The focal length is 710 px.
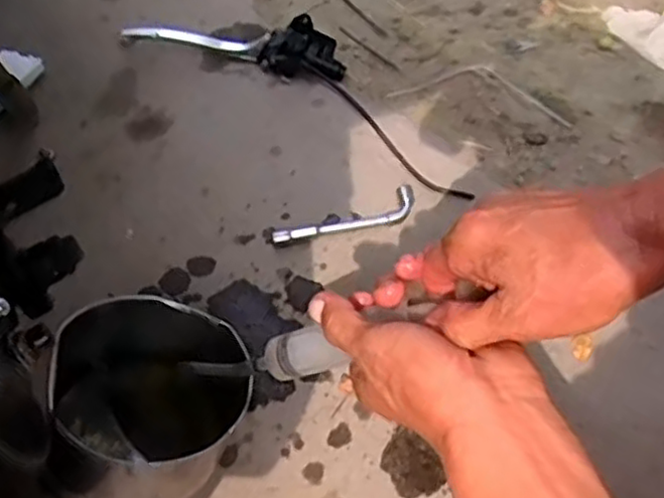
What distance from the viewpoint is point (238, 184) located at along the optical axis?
0.68m

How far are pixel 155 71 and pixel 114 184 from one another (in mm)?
146

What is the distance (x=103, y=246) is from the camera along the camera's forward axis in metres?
0.64

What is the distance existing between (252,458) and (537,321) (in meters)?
0.30

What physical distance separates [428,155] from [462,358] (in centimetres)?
36.0

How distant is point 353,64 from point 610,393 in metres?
0.42

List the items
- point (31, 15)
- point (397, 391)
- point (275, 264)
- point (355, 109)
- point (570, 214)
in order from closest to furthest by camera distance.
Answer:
1. point (570, 214)
2. point (397, 391)
3. point (275, 264)
4. point (355, 109)
5. point (31, 15)

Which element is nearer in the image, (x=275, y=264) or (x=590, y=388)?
(x=590, y=388)

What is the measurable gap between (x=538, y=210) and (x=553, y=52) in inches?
18.85

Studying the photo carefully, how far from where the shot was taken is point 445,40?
76.9 centimetres

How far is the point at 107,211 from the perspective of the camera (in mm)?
655

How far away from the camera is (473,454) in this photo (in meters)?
0.33

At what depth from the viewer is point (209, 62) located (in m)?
0.74

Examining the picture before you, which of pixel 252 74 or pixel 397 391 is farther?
pixel 252 74

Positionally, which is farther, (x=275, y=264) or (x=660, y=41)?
(x=660, y=41)

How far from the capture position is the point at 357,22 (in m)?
0.78

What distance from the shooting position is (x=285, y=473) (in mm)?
552

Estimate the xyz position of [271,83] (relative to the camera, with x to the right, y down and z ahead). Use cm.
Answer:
(-6.2, -17.1, 72.6)

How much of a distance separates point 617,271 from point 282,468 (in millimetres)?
332

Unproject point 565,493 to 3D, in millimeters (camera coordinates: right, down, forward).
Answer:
(104, 109, 317)

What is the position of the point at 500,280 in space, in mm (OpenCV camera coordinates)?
(82, 15, 344)

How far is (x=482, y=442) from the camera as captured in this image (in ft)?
1.09

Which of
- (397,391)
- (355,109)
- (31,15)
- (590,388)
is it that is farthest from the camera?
(31,15)
